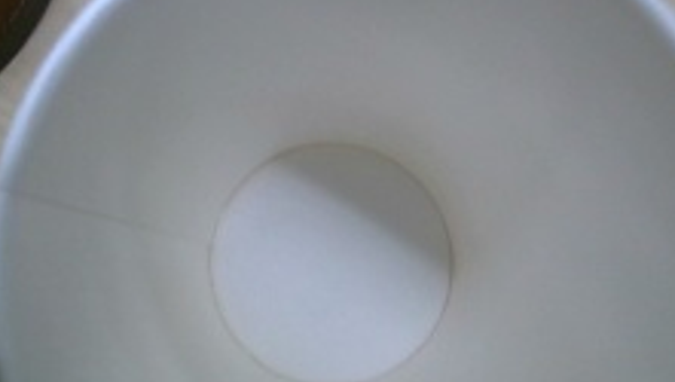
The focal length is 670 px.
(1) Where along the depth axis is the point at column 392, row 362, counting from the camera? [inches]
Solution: 6 in
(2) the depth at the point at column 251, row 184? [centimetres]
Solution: 15 cm
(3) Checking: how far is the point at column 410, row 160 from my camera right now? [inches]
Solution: 6 in
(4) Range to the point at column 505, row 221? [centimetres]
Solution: 11 cm
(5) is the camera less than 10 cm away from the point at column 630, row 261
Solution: yes
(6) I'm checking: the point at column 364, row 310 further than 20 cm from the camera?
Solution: no
